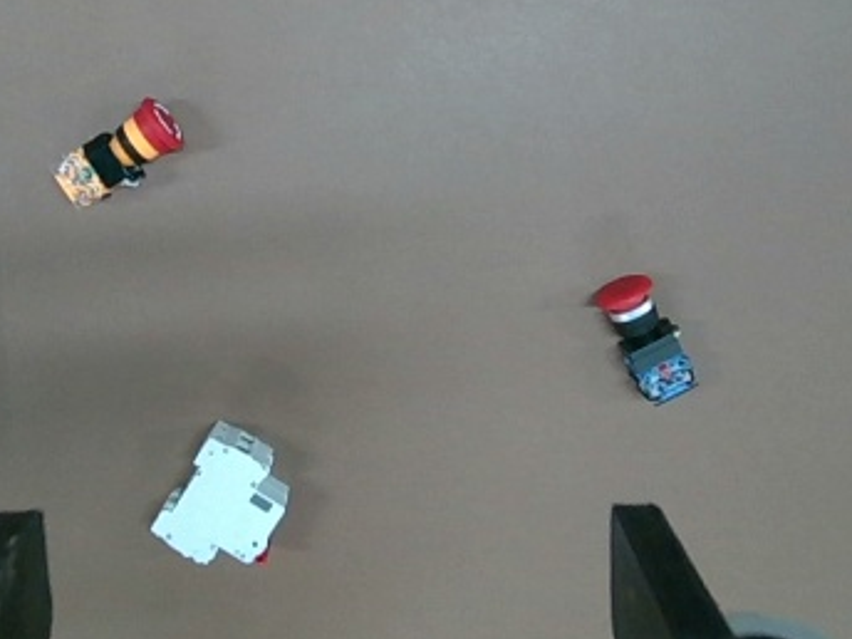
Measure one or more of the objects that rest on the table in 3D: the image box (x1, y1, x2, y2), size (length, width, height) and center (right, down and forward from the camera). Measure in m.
- blue toy figure: [594, 275, 696, 404]; [0.082, 0.038, 0.032]; [0.140, 0.010, 0.633] m

